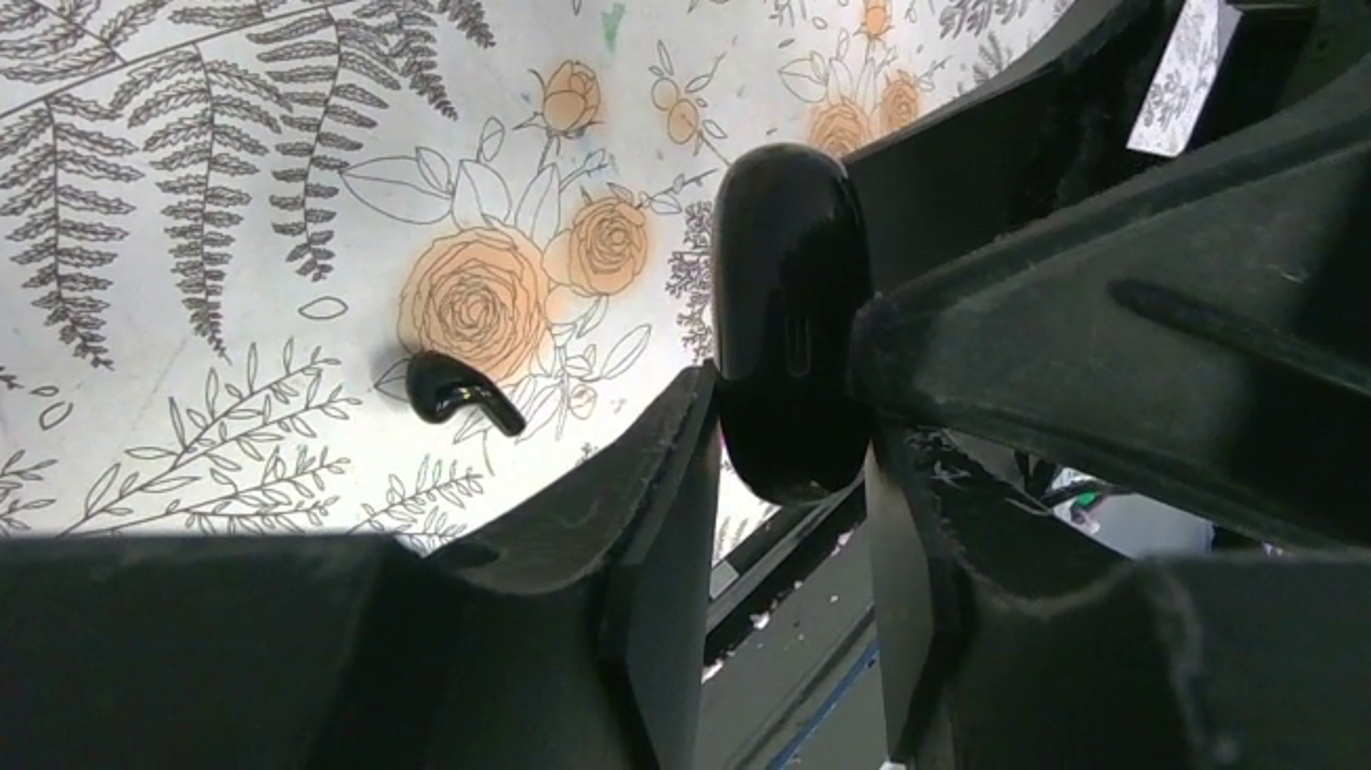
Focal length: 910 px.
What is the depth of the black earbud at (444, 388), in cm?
18.7
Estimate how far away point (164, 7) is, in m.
0.15
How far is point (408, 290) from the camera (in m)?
0.20
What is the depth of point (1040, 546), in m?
0.08
